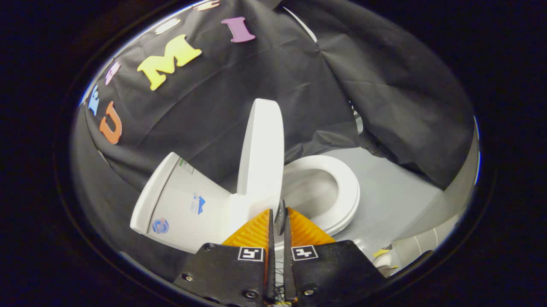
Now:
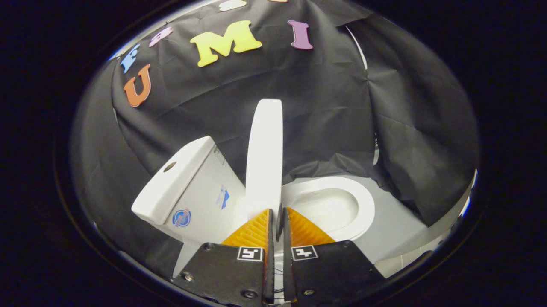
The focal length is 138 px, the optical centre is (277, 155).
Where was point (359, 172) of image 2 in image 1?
[346, 144]
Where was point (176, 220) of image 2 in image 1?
[156, 228]
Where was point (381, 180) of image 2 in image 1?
[372, 147]
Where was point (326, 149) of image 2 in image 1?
[304, 130]
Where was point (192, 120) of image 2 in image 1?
[166, 140]
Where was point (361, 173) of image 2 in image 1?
[349, 144]
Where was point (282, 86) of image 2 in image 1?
[237, 82]
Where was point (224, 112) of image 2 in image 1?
[191, 124]
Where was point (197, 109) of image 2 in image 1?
[166, 128]
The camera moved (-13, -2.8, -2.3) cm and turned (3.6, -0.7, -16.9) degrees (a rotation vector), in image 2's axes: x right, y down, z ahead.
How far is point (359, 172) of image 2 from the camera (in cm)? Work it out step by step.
Same point in image 1: (346, 144)
Lens distortion: too large to triangulate
Estimated depth ≈ 101.2 cm
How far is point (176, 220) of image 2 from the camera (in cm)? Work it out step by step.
Same point in image 1: (156, 228)
Lens distortion: too large to triangulate
Estimated depth ≈ 18.0 cm
